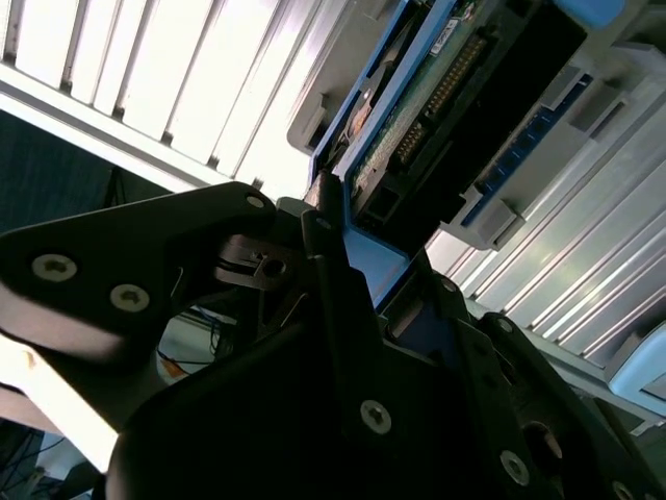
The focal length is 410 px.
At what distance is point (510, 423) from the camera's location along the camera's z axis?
0.261ft

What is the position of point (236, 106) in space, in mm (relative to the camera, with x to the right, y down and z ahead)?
(-73, -108, 317)

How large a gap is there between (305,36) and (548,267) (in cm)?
29.9

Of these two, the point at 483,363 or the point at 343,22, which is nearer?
the point at 483,363

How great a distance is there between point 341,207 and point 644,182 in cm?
33.4

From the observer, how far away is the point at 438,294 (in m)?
0.121

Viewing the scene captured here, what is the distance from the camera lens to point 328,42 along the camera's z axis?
29.3 cm

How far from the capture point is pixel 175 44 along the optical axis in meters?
0.294

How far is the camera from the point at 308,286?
0.096 meters

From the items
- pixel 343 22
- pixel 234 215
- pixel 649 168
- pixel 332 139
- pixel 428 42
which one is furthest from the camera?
pixel 649 168

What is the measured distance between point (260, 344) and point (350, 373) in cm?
1.9

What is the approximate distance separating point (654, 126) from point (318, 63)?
0.267 metres

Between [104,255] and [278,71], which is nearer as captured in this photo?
[104,255]

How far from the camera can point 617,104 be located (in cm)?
28.8

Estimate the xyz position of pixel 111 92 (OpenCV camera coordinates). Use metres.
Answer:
(-0.168, -0.118, 0.311)

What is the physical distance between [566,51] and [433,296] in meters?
0.075

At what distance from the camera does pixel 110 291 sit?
0.071m

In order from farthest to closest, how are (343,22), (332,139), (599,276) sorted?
(599,276) → (343,22) → (332,139)

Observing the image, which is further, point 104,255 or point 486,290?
point 486,290

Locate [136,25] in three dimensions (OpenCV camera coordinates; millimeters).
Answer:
(-137, -156, 288)

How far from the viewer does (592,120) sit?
29.3cm

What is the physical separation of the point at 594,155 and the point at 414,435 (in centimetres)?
34.5

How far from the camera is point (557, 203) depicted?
1.167ft
